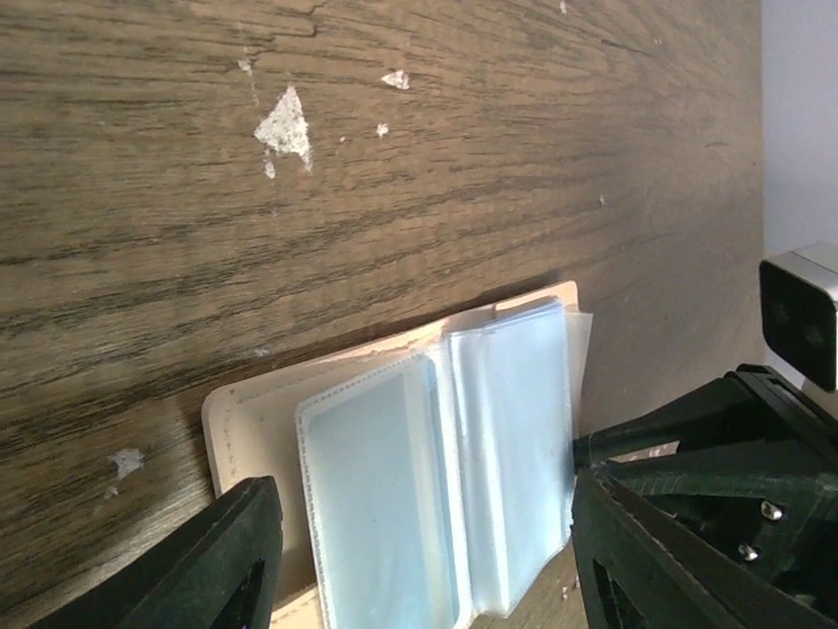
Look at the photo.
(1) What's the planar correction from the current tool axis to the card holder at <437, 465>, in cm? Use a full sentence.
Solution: It's 0.3 cm right and 3.0 cm down in the gripper's frame.
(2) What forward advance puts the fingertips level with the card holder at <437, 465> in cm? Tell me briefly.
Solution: Roughly 4.6 cm.
